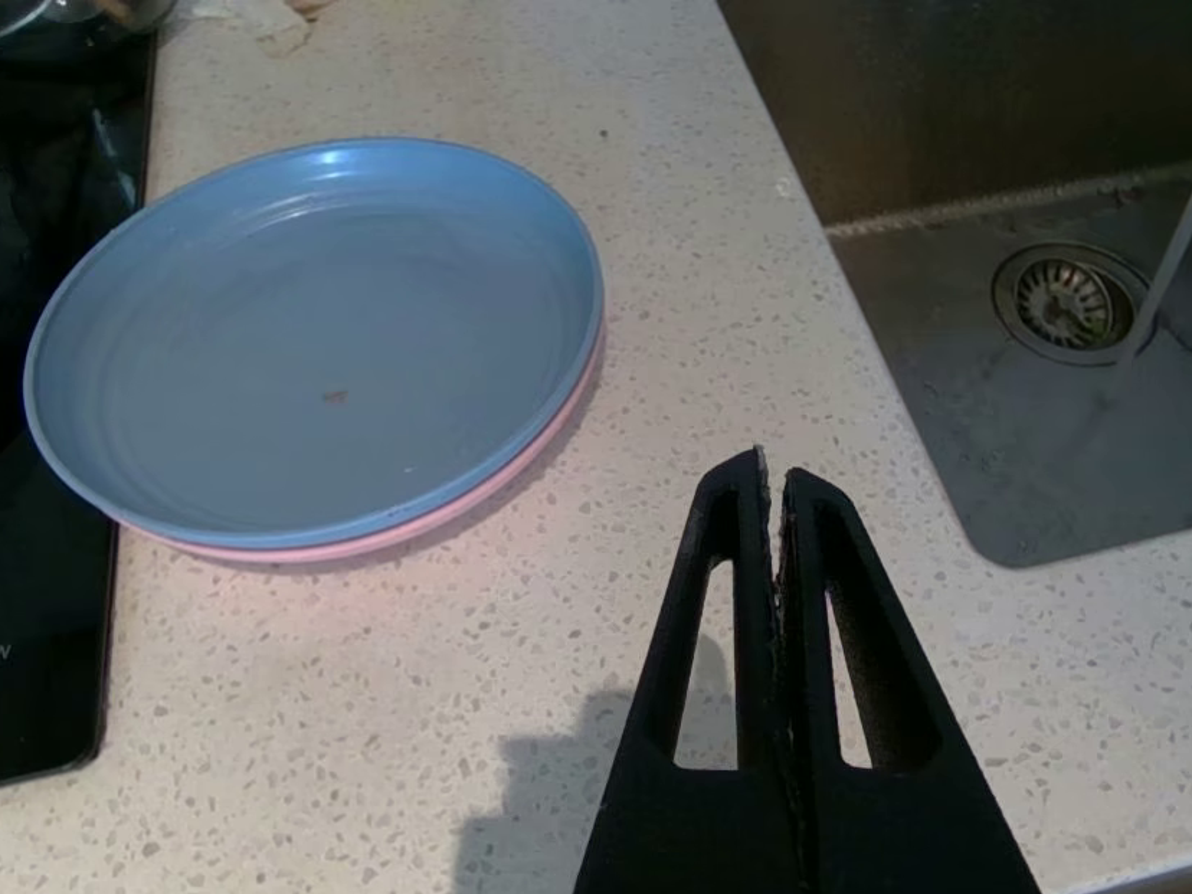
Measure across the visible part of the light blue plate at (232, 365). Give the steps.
Actual size ~ 18.9 cm
Edges: (29, 417), (599, 274)
Size in the image = sqrt((599 - 29)**2 + (417 - 274)**2) = 588 px
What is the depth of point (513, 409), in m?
0.315
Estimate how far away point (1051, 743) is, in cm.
27.6
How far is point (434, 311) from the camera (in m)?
0.348
